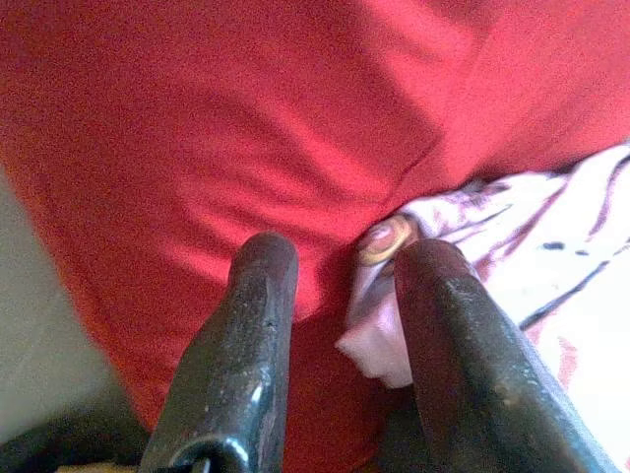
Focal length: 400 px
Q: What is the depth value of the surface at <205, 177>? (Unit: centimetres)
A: ~22.4 centimetres
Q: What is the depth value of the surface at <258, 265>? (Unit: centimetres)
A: ~8.2 centimetres
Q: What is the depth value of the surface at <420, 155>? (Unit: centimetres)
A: ~27.0 centimetres
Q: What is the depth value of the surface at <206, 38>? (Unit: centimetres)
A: ~16.5 centimetres
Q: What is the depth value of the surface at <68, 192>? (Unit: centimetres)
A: ~20.9 centimetres
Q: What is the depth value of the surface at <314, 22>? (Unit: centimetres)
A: ~17.3 centimetres
